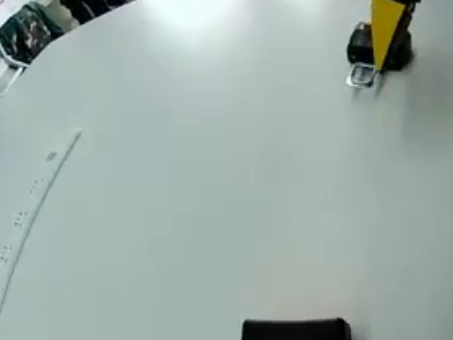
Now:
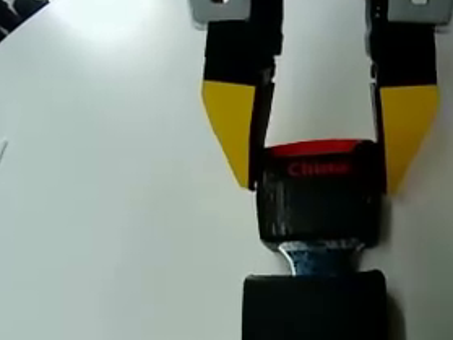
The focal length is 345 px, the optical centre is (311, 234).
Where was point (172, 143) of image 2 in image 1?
[238, 177]
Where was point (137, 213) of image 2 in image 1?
[197, 228]
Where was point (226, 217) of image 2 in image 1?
[269, 252]
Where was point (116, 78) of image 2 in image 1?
[198, 98]
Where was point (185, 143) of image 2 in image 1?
[249, 180]
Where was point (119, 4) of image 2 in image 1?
[212, 19]
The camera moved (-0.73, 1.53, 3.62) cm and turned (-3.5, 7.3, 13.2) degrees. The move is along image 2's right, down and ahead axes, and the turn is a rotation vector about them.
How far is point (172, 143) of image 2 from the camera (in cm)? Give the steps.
Same point in image 1: (238, 177)
Lens distortion: too large to triangulate
Depth ≈ 18.3 cm
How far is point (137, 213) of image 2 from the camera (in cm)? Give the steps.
Same point in image 1: (197, 228)
Lens distortion: too large to triangulate
Depth ≈ 17.1 cm
